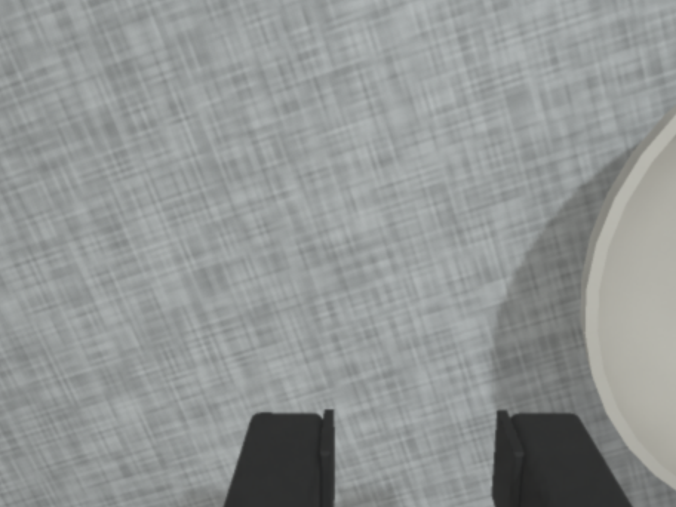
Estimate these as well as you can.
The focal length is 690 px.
In the wrist cam, what up/down offset separates the end effector's pointing axis from the spot at 9,233?
Answer:
up: 2.1 cm
How far sideways must you move the gripper to be aligned with the spot at 9,233?
Answer:
left: 11.5 cm
Would a 20 cm advance of the TCP along its approach vector fall short of the spot at 475,368? Reply YES or NO.
Answer:
NO
how much further forward from the jaw tips to the spot at 301,254
Answer:
8.4 cm
